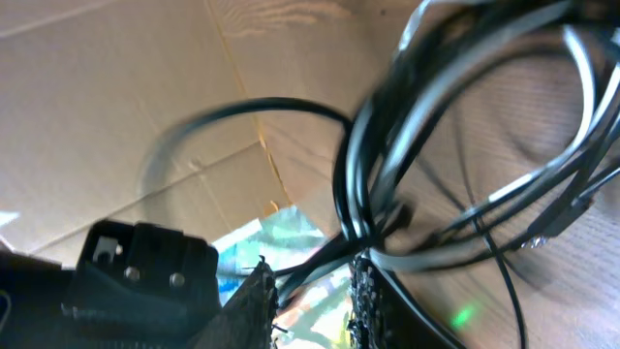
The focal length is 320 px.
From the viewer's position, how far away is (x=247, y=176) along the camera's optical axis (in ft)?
2.70

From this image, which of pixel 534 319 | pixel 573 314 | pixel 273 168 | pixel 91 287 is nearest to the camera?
pixel 91 287

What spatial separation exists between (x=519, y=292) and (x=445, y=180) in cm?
9.9

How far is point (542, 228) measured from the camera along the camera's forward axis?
19.0 cm

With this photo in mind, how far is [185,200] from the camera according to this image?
30.42 inches

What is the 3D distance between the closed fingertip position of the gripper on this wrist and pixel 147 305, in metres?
0.07

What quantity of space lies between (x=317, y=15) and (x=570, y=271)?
0.918ft

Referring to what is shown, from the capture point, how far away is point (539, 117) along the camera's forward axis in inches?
6.27

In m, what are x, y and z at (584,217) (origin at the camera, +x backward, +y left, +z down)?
(-0.163, -0.146, 0.023)

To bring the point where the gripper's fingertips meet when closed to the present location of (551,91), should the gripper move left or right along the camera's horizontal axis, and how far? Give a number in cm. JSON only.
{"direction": "right", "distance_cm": 11.7}

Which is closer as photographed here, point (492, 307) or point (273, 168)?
point (492, 307)

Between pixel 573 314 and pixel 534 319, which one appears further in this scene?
pixel 534 319

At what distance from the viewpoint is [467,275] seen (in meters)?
0.29

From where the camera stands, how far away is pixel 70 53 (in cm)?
58.0

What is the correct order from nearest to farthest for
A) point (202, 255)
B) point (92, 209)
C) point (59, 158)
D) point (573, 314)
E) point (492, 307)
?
point (202, 255) < point (573, 314) < point (492, 307) < point (59, 158) < point (92, 209)

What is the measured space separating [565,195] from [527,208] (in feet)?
0.09

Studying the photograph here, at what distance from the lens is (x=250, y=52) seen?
0.55 metres

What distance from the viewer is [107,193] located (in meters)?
0.69

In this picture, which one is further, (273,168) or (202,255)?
(273,168)

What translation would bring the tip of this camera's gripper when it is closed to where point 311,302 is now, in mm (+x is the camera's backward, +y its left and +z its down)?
(-1002, -15, 419)

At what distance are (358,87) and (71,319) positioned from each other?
263mm

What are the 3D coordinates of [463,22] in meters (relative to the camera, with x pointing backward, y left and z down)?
(-0.171, -0.086, -0.082)

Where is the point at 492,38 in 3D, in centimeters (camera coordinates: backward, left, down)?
(-16.1, -9.6, -6.9)

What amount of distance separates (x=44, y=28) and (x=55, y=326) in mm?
648

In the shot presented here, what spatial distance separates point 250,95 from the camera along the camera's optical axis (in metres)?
0.71

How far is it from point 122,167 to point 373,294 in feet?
2.43

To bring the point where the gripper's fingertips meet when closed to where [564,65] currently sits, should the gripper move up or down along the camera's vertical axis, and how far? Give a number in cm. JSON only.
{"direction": "up", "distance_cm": 8.3}
